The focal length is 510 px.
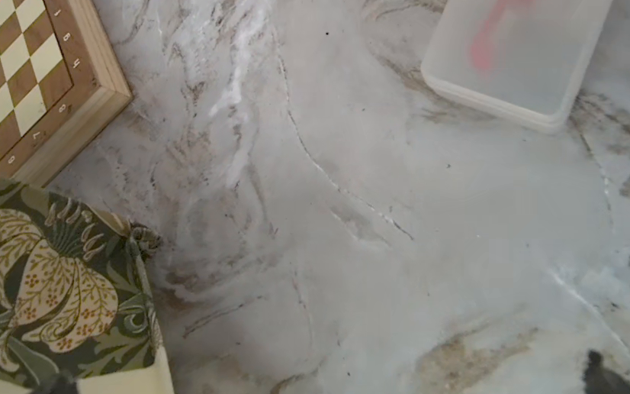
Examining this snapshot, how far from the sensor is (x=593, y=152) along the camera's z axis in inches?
8.84

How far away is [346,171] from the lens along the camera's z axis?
0.276 metres

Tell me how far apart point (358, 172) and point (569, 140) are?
0.103 m

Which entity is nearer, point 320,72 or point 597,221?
point 597,221

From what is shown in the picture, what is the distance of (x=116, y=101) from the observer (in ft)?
1.134

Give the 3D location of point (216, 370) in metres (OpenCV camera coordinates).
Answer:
(-0.052, 0.083, 0.294)

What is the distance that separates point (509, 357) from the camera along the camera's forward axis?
230 millimetres

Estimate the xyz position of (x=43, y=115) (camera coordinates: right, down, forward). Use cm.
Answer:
(-18.1, -5.3, 34.6)

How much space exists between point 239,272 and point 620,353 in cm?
18.5

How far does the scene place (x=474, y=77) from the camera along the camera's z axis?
9.21 inches

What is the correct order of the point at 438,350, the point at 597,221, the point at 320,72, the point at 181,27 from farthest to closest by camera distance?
the point at 181,27
the point at 320,72
the point at 438,350
the point at 597,221

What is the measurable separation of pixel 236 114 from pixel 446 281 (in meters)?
0.154

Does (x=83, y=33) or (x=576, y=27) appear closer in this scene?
(x=576, y=27)

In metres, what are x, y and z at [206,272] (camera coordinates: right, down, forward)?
(-0.062, 0.037, 0.307)

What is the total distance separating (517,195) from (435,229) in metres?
0.041

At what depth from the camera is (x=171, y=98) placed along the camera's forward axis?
1.112ft

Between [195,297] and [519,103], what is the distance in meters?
0.201

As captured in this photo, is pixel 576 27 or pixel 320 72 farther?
pixel 320 72

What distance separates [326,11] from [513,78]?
122 millimetres

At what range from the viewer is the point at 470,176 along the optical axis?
0.248 meters

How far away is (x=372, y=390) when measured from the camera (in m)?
0.255

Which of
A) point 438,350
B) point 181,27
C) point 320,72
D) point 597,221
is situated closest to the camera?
point 597,221

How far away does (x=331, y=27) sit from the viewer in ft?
0.962
